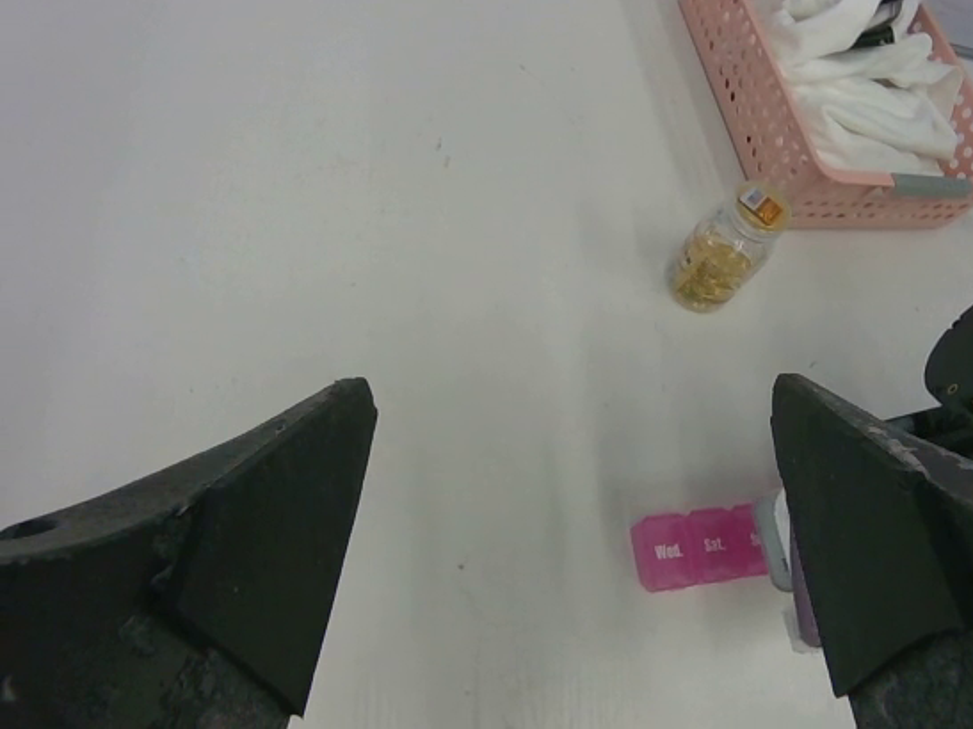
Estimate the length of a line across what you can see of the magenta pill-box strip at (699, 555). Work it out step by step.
Physical span ≈ 3.7 cm
Endpoints: (692, 512), (704, 582)
Span in pixels = sqrt((704 - 692)^2 + (582 - 512)^2) = 71 px
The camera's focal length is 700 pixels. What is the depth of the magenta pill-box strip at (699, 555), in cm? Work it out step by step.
Depth = focal length * physical span / span in pixels = 700 * 3.7 / 71 = 36.5 cm
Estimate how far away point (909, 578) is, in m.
0.09
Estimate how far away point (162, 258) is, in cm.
39.0
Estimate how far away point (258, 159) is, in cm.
43.9
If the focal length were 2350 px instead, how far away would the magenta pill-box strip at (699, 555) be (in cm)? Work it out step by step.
Depth = focal length * physical span / span in pixels = 2350 * 3.7 / 71 = 122.5 cm
